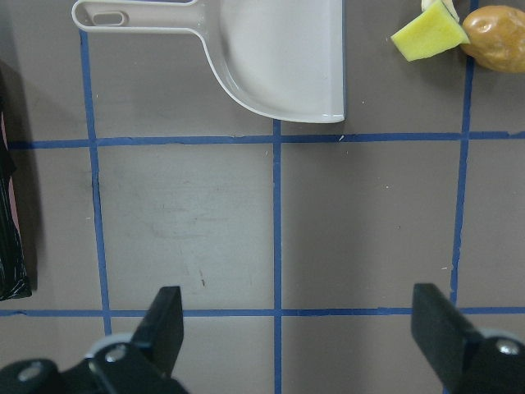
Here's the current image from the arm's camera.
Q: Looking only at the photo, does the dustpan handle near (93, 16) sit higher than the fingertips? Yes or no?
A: yes
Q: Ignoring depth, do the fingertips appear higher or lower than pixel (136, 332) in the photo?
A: higher
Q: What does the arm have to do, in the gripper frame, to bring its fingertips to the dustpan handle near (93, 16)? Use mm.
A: 197 millimeters left; 171 millimeters up; 268 millimeters forward
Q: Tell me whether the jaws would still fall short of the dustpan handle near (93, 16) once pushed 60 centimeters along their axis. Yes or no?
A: no
